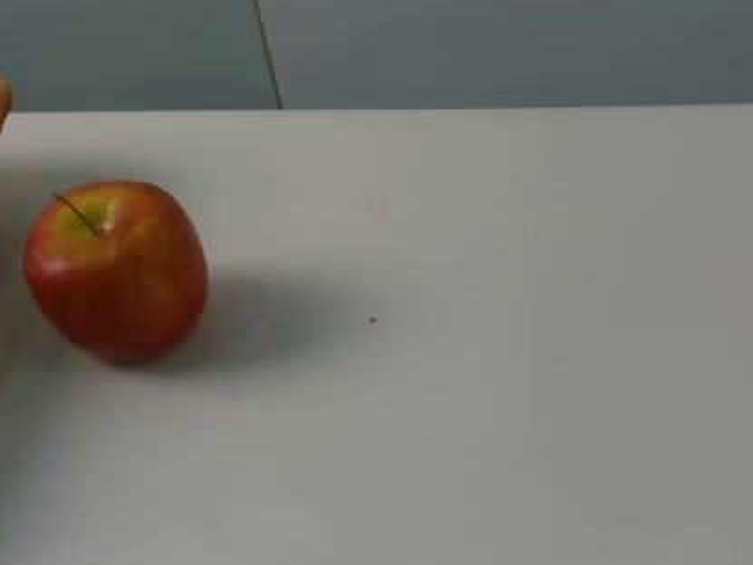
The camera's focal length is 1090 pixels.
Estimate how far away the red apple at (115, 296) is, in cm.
50.9
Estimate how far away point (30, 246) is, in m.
0.50
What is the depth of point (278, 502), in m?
0.47
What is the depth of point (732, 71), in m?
0.77
